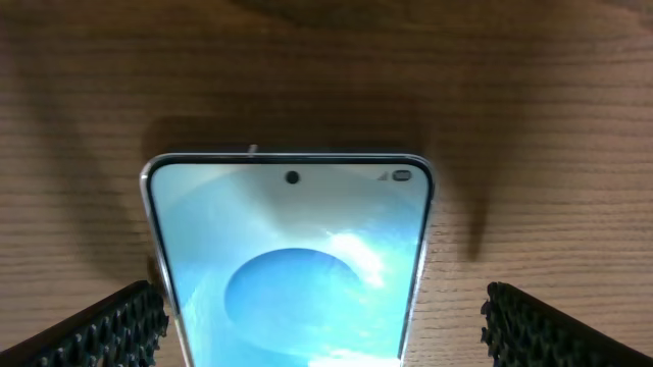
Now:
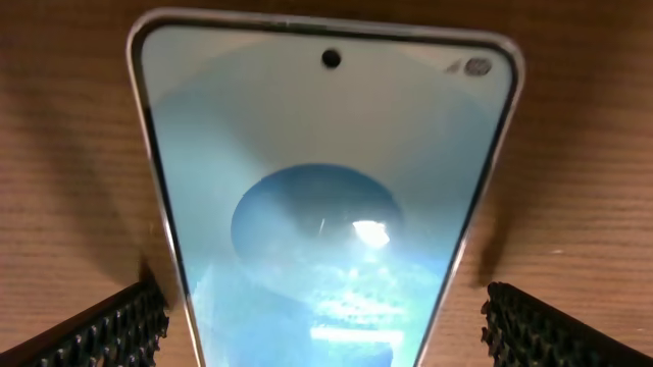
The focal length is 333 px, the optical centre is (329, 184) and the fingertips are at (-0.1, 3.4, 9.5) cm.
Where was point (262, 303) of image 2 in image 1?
[255, 358]
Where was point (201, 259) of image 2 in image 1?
[200, 322]
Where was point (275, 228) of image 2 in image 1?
[261, 298]
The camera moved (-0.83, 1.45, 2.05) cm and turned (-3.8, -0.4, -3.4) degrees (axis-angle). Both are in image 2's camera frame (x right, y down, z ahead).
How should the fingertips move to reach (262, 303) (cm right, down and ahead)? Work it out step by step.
Same point in image 1: (255, 358)
Lens distortion: small
With the camera's turn undone = (255, 358) rotated by (3.8, 0.4, 3.4) degrees = (250, 326)
Disparity in y = 326 - 303 = 23 px
Pixels from centre = 326 - 184 = 142 px
Depth = (focal length * move down - pixels from centre * move ahead) / disparity = (333 * 1.45 - 142 * 2.05) / 23 = (482.85 - 291.1) / 23 = 191.75 / 23 = 8.3 cm
Right of the camera = (x - centre x) * depth / focal length = (262 - 329) * 8.3 / 333 = -1.7 cm
Down from the camera = (y - centre y) * depth / focal length = (303 - 184) * 8.3 / 333 = 3.0 cm
From the fingertips = (right, down, depth) - fingertips = (-1.7, 3.0, 8.3) - (-0.1, 3.4, 9.5) = (-1.6, -0.4, -1.2) cm
Is that point where the fingertips would close? yes
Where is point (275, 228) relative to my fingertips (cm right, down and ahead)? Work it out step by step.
Same point in image 1: (261, 298)
Lens distortion: small
With the camera's turn undone = (261, 298) rotated by (3.8, 0.4, 3.4) degrees = (259, 270)
Disparity in y = 270 - 228 = 42 px
Pixels from centre = 270 - 184 = 86 px
Depth = (focal length * move down - pixels from centre * move ahead) / disparity = (333 * 1.45 - 86 * 2.05) / 42 = (482.85 - 176.3) / 42 = 306.55 / 42 = 7.3 cm
Right of the camera = (x - centre x) * depth / focal length = (275 - 329) * 7.3 / 333 = -1.2 cm
Down from the camera = (y - centre y) * depth / focal length = (228 - 184) * 7.3 / 333 = 1.0 cm
From the fingertips = (right, down, depth) - fingertips = (-1.2, 1.0, 7.3) - (-0.1, 3.4, 9.5) = (-1.1, -2.4, -2.2) cm
Is that point where the fingertips would close? no
